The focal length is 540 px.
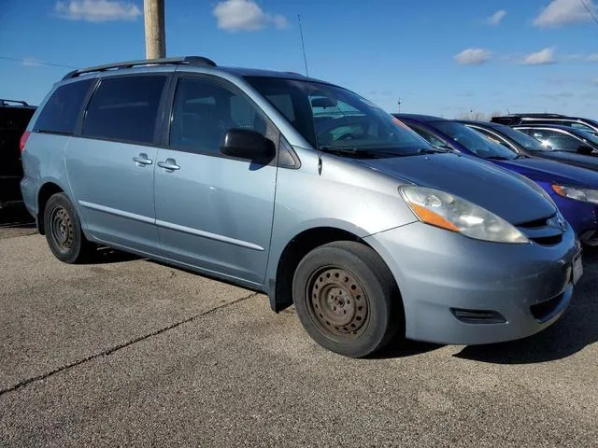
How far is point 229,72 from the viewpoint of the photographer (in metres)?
3.86

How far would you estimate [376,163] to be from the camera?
3.28m

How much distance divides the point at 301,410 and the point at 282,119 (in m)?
1.82

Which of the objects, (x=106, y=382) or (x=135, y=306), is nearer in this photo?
(x=106, y=382)

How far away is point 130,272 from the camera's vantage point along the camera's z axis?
498 cm

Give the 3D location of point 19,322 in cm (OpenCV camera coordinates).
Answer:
(-195, 69, 376)

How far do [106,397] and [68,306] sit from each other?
1.53 metres

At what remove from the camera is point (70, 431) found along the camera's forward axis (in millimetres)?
2469

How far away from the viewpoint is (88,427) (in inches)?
98.6

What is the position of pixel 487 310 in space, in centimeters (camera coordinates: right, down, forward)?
(100, 46, 285)

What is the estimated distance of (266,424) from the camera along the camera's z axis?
2535mm

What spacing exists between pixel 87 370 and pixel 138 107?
220cm

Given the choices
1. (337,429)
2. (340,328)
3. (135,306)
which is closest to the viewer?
(337,429)

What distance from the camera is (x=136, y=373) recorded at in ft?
9.89

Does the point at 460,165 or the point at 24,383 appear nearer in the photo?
the point at 24,383

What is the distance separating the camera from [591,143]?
9109 mm

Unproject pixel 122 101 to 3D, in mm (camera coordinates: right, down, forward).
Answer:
(-1479, -1032, 4523)

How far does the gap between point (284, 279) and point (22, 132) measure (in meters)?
5.37

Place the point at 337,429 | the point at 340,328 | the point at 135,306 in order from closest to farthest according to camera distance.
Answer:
the point at 337,429
the point at 340,328
the point at 135,306

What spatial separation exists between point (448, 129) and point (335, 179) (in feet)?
12.6

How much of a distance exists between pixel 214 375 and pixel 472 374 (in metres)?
1.45

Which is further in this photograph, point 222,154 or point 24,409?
point 222,154

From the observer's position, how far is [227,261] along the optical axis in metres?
3.76
